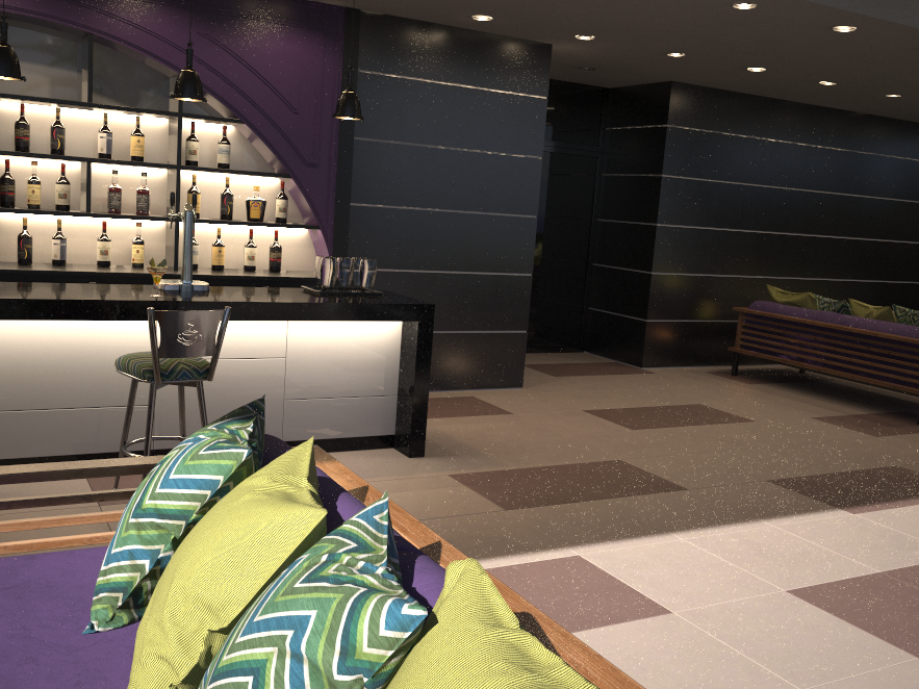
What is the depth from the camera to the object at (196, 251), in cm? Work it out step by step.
Edge pixels: (195, 237), (195, 270)
True size across the view ≈ 22.2 cm
Apparent size = 270 - 237 = 33 px
Focal length ≈ 920 px
Distance from the camera = focal length · true size / apparent size = 920 · 22.2 / 33 = 618.9 cm
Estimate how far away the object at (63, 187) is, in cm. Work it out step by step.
Edge pixels: (63, 163), (62, 211)
True size across the view ≈ 30.6 cm
Apparent size = √((63 - 62)² + (211 - 163)²) = 48 px
Distance from the camera = focal length · true size / apparent size = 920 · 30.6 / 48 = 586.5 cm
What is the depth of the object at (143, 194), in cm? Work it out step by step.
Edge pixels: (143, 172), (142, 216)
True size across the view ≈ 29.0 cm
Apparent size = √((143 - 142)² + (216 - 172)²) = 44 px
Distance from the camera = focal length · true size / apparent size = 920 · 29.0 / 44 = 606.4 cm
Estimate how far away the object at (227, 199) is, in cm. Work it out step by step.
Edge pixels: (227, 178), (226, 221)
True size across the view ≈ 29.4 cm
Apparent size = √((227 - 226)² + (221 - 178)²) = 43 px
Distance from the camera = focal length · true size / apparent size = 920 · 29.4 / 43 = 629.0 cm
